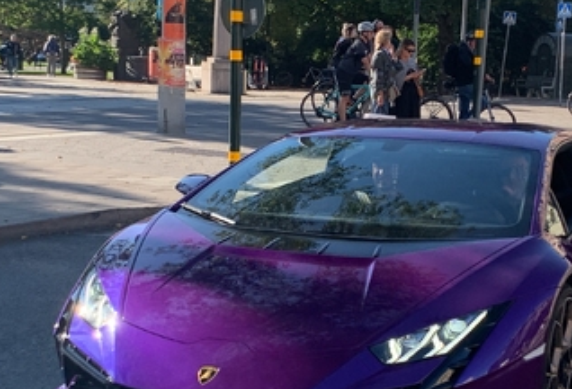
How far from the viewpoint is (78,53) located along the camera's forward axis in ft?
137

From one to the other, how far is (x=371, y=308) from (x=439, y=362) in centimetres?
31

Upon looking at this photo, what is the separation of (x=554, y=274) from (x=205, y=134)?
14.2 metres

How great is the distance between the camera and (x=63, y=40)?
62.9 metres

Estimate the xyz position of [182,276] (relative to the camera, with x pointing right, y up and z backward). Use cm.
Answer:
(-39, -31, -405)

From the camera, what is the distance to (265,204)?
485cm

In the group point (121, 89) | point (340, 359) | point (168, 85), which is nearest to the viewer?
point (340, 359)

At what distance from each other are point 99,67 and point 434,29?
43.3 ft

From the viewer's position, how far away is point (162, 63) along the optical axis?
57.0 feet

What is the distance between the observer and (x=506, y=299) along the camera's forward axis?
3.81 m

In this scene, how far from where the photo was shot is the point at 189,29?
41.9 metres

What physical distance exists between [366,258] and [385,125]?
1535 millimetres

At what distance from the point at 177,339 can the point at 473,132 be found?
7.07 feet

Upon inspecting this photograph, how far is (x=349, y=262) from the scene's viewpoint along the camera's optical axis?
4.00 metres

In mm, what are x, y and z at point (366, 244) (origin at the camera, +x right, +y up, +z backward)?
(318, -196, -4209)

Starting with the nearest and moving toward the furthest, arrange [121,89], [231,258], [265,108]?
[231,258] < [265,108] < [121,89]

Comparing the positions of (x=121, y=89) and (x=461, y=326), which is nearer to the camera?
(x=461, y=326)

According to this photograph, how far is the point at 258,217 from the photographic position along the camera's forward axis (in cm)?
470

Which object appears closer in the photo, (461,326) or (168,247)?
(461,326)

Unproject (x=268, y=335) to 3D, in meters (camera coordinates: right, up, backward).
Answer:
(-0.06, -0.47, -3.59)

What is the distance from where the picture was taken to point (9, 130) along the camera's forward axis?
684 inches

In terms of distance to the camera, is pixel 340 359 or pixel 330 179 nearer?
pixel 340 359

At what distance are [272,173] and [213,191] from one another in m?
0.30
